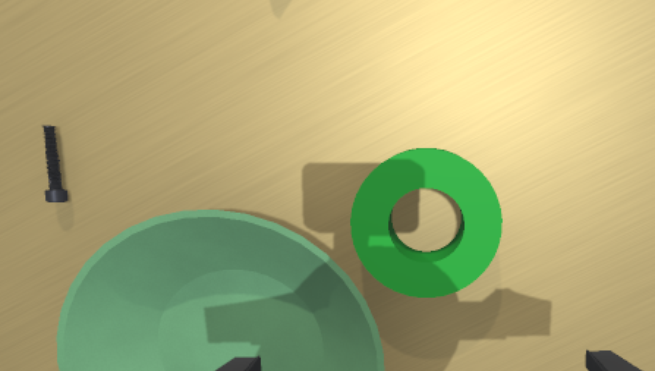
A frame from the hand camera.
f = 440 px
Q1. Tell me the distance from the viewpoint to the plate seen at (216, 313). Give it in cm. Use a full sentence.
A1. The camera's distance to the plate seen at (216, 313) comes out to 22.2 cm.

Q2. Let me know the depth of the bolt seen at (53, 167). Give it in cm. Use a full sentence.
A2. Along the camera's viewing axis, the bolt seen at (53, 167) is 22.9 cm out.

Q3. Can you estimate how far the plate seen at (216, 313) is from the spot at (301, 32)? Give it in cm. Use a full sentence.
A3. The straight-line distance between the spot at (301, 32) and the plate seen at (216, 313) is 13.3 cm.

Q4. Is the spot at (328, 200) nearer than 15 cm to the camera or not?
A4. no

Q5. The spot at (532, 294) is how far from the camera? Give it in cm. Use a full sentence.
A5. The distance from the camera to the spot at (532, 294) is 19.1 cm.

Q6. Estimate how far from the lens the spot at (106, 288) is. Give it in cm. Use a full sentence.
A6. The spot at (106, 288) appears at a camera distance of 21.5 cm.

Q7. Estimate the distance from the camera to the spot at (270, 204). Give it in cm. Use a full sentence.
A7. The estimated depth of the spot at (270, 204) from the camera is 21.5 cm.

